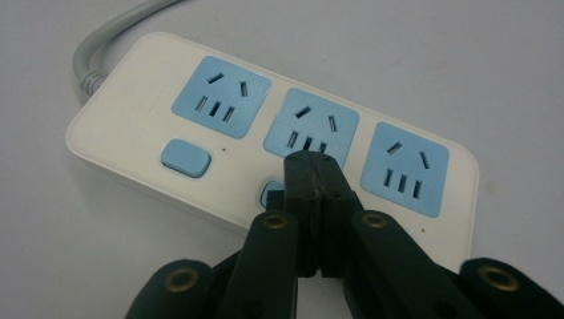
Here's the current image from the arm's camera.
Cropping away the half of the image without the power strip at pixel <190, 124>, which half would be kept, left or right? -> left
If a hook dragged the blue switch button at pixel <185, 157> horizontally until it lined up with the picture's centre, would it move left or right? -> right
